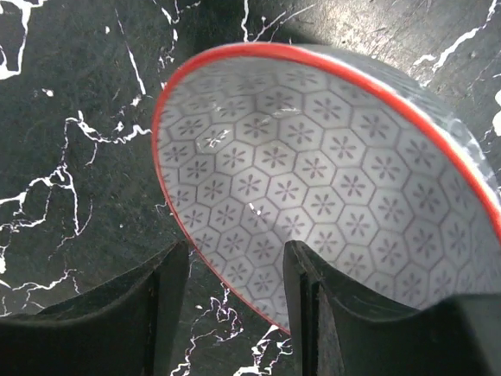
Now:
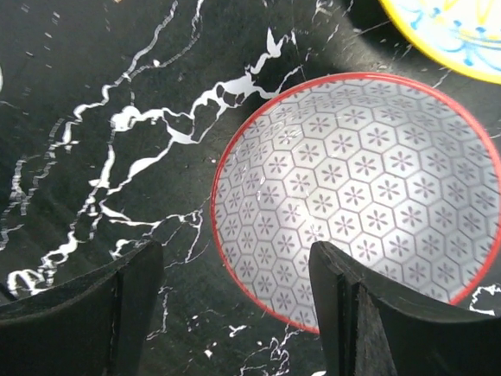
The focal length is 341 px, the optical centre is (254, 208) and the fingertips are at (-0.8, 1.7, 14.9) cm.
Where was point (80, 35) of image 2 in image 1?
out of view
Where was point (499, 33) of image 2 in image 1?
out of view
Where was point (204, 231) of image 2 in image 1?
[80, 190]
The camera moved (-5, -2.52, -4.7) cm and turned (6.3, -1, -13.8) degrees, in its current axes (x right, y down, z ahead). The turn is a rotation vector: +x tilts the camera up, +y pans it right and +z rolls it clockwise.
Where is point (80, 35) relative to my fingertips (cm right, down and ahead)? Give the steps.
In image 1: out of view, so can't triangulate
Estimated depth ≈ 18.6 cm
Right of the camera ≈ -9.6 cm
Down from the camera ≈ -9.6 cm
From the fingertips = (right, down, depth) − fingertips = (-9.6, -9.6, 18.6) − (-0.8, 1.7, 14.9) = (-8.8, -11.3, 3.7) cm
Is that point where the fingertips would close? no
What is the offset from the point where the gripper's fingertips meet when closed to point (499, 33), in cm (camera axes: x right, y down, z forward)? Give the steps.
In image 1: out of view, so can't triangulate
Estimated depth ≈ 13.6 cm
Right of the camera ≈ 9.9 cm
Down from the camera ≈ -7.1 cm
From the fingertips = (right, down, depth) − fingertips = (9.9, -7.1, 13.6) − (-0.8, 1.7, 14.9) = (10.7, -8.8, -1.3) cm
Is that point where the fingertips would close? no
